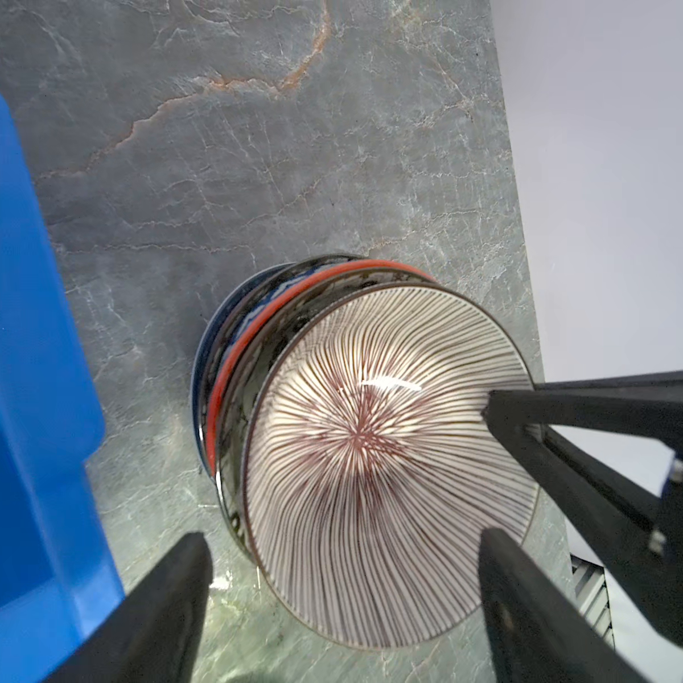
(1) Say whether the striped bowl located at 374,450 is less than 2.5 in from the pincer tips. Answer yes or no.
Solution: No
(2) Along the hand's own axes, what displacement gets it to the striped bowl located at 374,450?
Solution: 0.7 in to the right, 1.4 in down and 2.9 in forward
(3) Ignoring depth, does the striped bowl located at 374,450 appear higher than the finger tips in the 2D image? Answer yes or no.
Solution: Yes
